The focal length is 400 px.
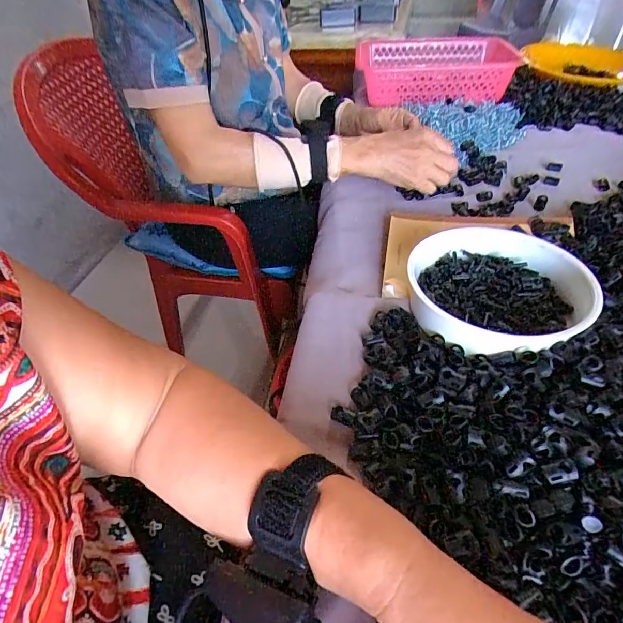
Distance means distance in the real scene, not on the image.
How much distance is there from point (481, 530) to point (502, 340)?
0.14 m

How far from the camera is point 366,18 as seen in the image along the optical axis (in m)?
1.25

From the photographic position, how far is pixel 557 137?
0.66 m

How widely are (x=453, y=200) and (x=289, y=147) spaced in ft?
0.77

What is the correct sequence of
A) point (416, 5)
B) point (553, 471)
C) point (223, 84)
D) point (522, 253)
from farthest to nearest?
1. point (416, 5)
2. point (223, 84)
3. point (522, 253)
4. point (553, 471)

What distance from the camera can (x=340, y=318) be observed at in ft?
1.29

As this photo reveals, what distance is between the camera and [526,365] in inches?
12.35

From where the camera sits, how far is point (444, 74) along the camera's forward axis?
71.8 centimetres

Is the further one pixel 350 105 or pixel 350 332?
pixel 350 105

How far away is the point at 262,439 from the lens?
0.25 meters

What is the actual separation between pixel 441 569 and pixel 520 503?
9.7cm

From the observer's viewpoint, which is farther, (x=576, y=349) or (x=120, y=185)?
(x=120, y=185)

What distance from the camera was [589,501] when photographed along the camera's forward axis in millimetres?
239

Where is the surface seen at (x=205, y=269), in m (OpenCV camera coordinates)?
(-0.209, -0.083, 0.781)

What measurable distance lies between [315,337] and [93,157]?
53.6 cm

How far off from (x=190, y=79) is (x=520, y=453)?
527mm

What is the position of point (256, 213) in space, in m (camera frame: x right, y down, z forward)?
(-0.095, -0.169, 0.684)

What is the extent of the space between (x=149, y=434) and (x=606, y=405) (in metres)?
0.31

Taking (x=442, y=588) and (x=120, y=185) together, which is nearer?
(x=442, y=588)

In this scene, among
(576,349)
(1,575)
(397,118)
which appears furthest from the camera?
(397,118)

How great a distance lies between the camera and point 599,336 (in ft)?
1.08

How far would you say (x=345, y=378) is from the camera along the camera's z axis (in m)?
0.34

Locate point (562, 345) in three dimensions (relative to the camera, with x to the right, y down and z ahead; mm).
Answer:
(204, 27, 321)
